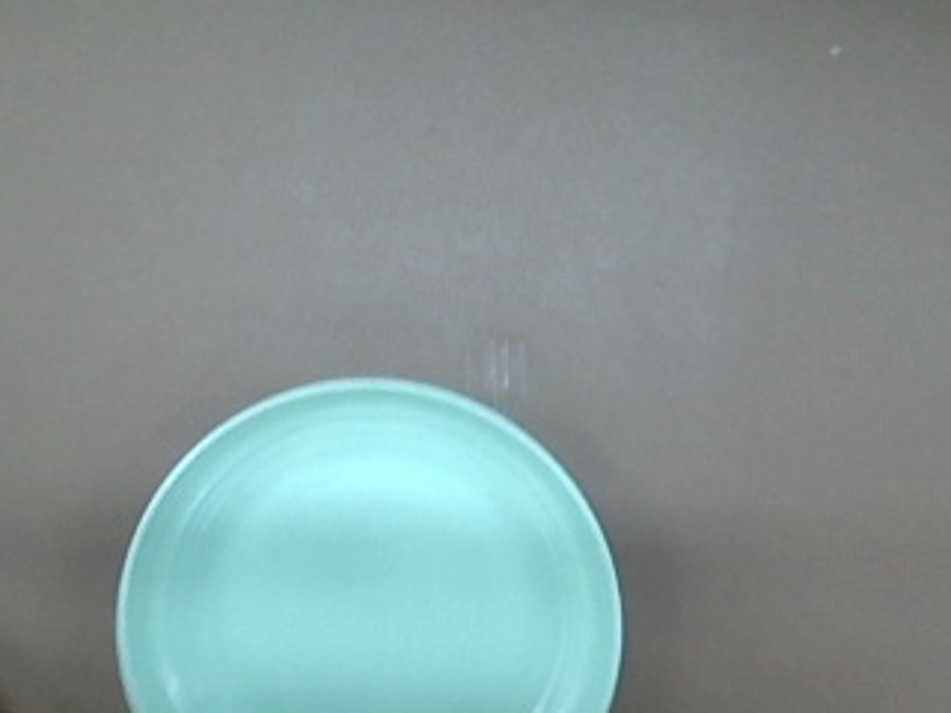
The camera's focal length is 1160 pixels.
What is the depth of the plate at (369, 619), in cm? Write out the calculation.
Physical size: about 19.7 cm
Edge pixels: (120, 626), (619, 626)
Size in the image = 619 - 120 = 499 px
Distance from the camera = focal length * physical size / size in the image = 1160 * 19.7 / 499 = 45.8 cm
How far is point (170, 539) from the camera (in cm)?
45.7
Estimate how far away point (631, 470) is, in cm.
47.3
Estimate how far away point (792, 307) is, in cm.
46.6
